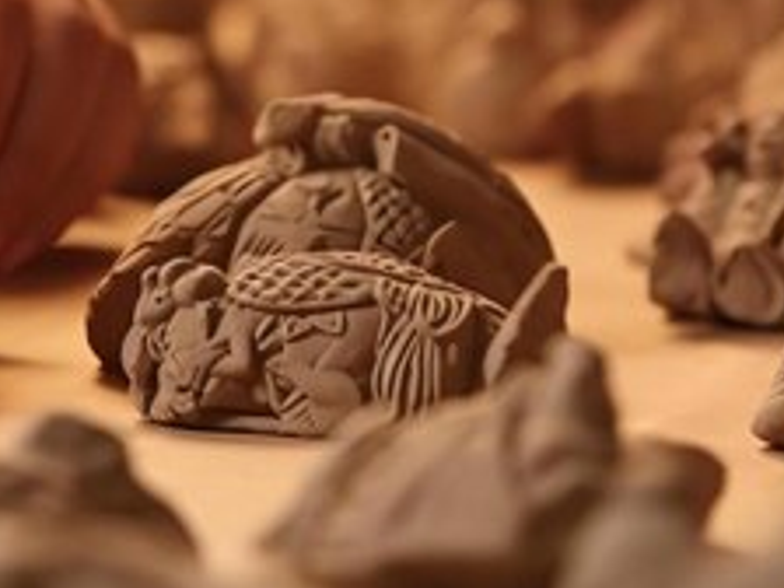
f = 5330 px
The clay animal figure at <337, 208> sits 0.752 metres from the camera.
